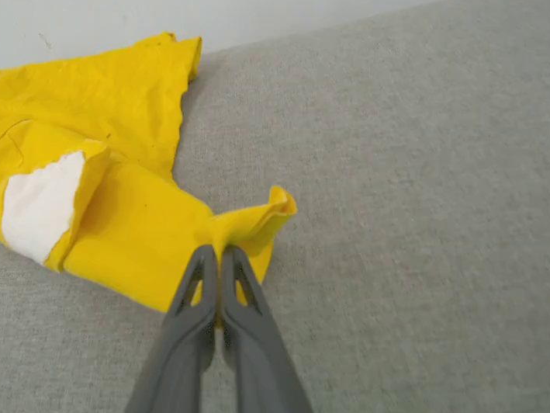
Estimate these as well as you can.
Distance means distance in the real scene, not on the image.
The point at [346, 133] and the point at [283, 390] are 0.17 metres apart.
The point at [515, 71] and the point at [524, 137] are 0.06 metres apart.
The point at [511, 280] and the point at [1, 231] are 0.23 metres apart.
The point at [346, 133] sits 0.22 metres from the camera.
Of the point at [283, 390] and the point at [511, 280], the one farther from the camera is the point at [511, 280].
